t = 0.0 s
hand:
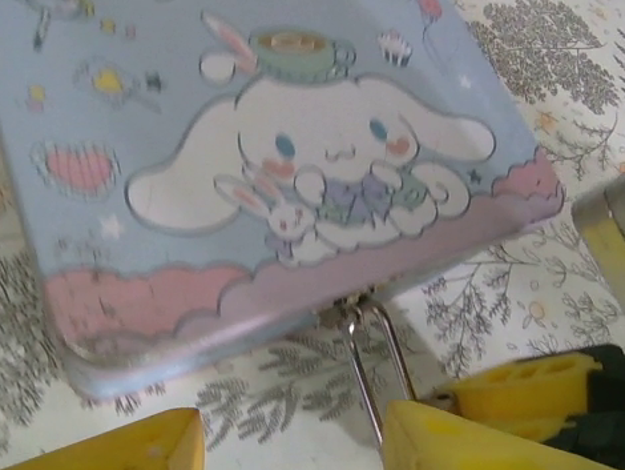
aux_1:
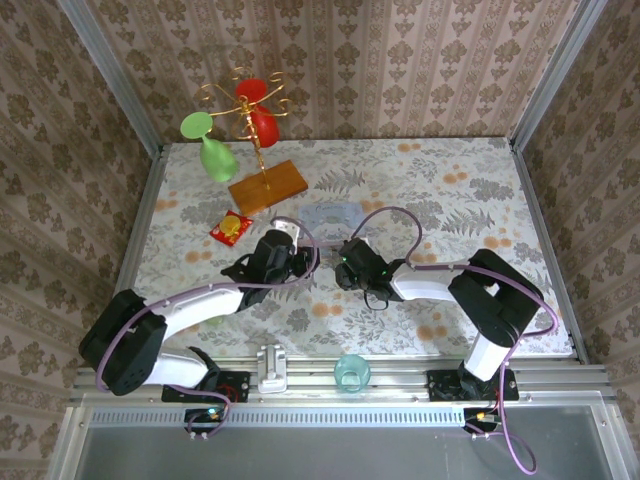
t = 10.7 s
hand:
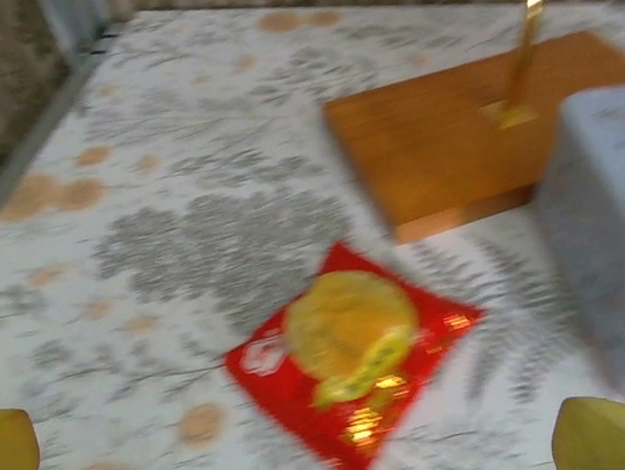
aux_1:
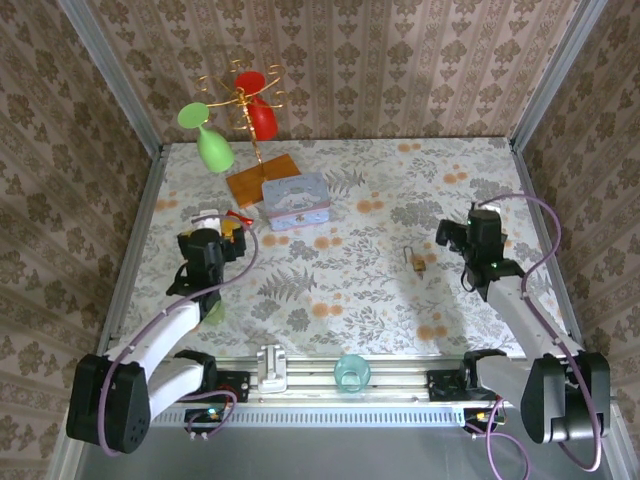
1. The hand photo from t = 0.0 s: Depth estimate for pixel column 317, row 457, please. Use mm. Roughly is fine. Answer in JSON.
{"estimate_mm": 191}
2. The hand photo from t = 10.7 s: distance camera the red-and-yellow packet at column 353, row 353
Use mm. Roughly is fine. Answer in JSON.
{"estimate_mm": 234}
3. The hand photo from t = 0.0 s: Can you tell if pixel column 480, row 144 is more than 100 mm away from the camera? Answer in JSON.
{"estimate": true}
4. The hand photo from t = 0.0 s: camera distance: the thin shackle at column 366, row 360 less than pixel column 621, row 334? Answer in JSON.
{"estimate": true}
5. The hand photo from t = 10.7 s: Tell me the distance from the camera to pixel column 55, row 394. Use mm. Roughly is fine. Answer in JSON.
{"estimate_mm": 250}
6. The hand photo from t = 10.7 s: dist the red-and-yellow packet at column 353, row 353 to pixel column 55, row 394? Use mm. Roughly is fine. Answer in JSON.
{"estimate_mm": 150}
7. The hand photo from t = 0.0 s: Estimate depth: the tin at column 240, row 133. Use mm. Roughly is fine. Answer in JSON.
{"estimate_mm": 146}
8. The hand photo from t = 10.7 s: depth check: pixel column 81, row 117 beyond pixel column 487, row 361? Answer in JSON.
{"estimate": true}
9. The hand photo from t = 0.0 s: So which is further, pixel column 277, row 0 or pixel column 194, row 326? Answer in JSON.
{"estimate": "pixel column 277, row 0"}
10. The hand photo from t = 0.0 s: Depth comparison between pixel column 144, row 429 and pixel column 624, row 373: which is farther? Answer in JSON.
{"estimate": "pixel column 624, row 373"}
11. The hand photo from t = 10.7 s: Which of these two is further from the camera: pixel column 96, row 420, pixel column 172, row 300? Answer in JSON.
{"estimate": "pixel column 172, row 300"}
